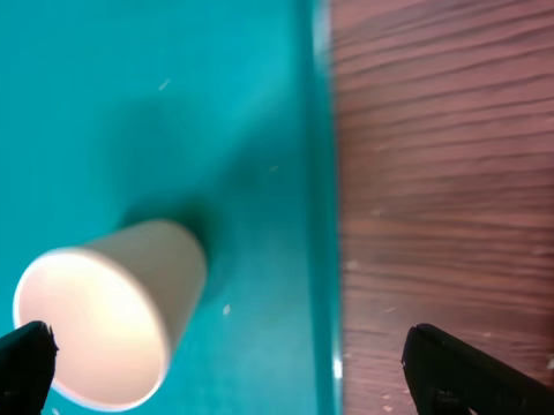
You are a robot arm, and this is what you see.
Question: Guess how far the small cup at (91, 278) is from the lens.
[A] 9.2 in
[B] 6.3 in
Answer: B

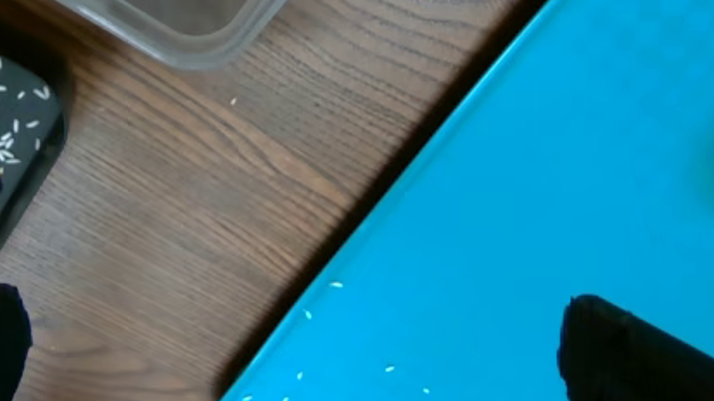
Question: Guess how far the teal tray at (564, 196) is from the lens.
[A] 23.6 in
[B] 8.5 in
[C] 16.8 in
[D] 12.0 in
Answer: D

